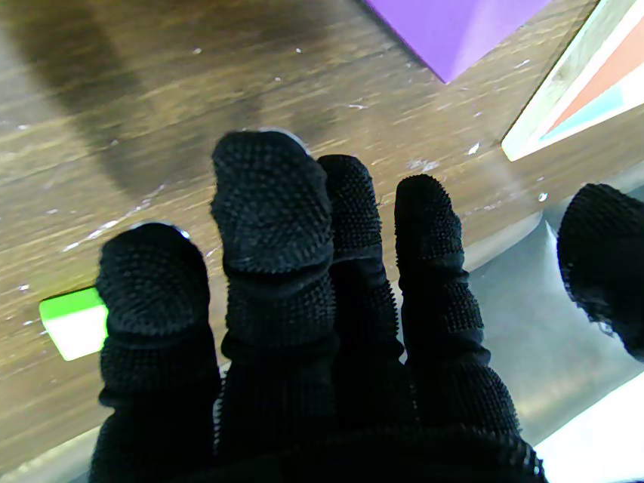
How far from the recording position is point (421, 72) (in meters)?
0.129

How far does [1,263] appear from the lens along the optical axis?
4.73 inches

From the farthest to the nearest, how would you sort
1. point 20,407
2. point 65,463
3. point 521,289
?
1. point 521,289
2. point 65,463
3. point 20,407

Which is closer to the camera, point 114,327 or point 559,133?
point 114,327

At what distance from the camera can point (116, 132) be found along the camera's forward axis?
0.315 feet

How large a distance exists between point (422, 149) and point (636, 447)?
0.466 metres

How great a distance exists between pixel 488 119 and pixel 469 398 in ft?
0.439

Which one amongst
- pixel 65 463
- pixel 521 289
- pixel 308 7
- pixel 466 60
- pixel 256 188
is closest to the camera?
pixel 256 188

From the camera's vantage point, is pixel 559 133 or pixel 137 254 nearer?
pixel 137 254

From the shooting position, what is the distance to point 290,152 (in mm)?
61

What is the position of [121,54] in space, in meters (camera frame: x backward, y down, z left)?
(-0.079, -0.036, 0.039)

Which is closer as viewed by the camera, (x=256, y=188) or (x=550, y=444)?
(x=256, y=188)

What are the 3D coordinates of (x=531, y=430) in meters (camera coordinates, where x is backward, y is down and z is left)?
(-0.433, 0.199, -0.220)

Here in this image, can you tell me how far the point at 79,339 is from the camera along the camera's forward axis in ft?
0.561

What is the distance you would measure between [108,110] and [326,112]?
61mm

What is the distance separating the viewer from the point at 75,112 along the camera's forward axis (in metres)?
0.087

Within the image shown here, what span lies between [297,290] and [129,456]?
0.152 feet

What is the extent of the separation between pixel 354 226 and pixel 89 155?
0.216 feet

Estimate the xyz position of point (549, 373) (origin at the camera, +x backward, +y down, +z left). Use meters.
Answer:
(-0.453, 0.146, -0.252)

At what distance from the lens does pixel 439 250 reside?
0.373 feet

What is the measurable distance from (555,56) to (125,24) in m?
0.158

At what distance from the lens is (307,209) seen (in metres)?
0.063

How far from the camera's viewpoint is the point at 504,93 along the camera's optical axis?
16.8 centimetres
